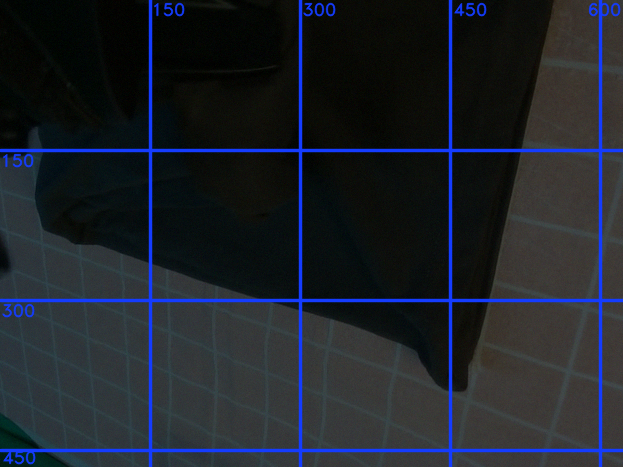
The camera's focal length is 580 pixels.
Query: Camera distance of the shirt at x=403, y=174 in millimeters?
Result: 330
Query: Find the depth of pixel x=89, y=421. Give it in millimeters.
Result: 571
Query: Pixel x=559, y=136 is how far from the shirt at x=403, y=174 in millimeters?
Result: 83
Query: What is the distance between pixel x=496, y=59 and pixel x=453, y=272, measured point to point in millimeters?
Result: 114
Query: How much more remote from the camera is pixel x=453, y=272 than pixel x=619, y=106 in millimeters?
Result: 54
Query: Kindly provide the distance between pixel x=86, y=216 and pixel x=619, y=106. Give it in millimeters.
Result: 375
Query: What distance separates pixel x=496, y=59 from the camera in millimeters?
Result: 287
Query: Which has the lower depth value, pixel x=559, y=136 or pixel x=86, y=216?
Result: pixel x=559, y=136
